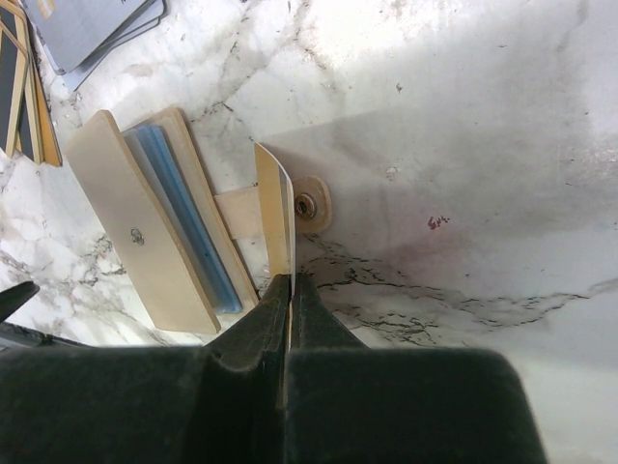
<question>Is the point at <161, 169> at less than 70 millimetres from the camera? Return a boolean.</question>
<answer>false</answer>
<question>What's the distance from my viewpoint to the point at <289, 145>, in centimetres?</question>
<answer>Approximately 14.2 centimetres.</answer>
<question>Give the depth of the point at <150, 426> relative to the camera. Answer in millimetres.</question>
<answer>30 millimetres or so.</answer>
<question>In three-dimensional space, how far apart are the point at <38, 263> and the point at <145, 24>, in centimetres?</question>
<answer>It comes to 25.1 centimetres.</answer>
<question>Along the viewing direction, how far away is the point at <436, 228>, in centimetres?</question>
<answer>12.6 centimetres, roughly.</answer>
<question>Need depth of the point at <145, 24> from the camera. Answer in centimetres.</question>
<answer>It's 15.1 centimetres away.</answer>
